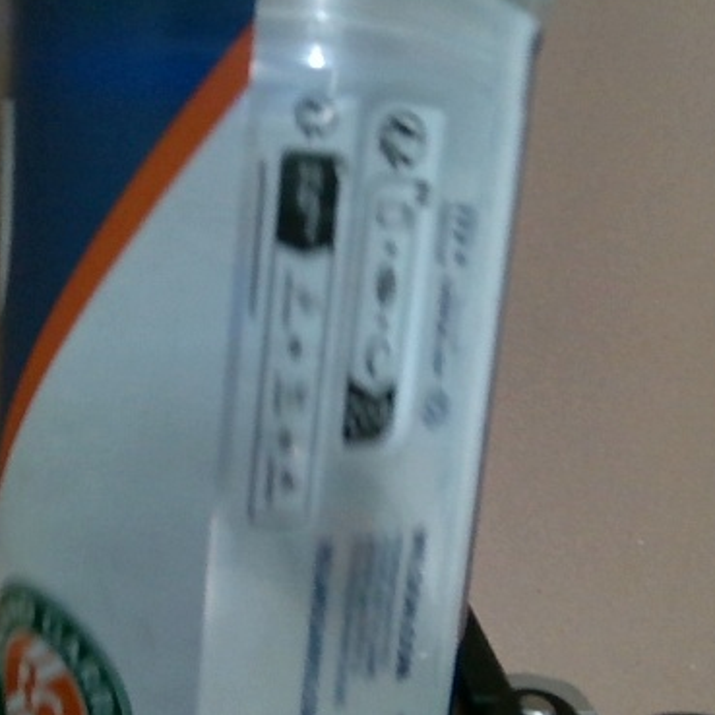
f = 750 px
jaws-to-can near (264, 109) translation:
Right 1 cm, up 9 cm, back 7 cm.
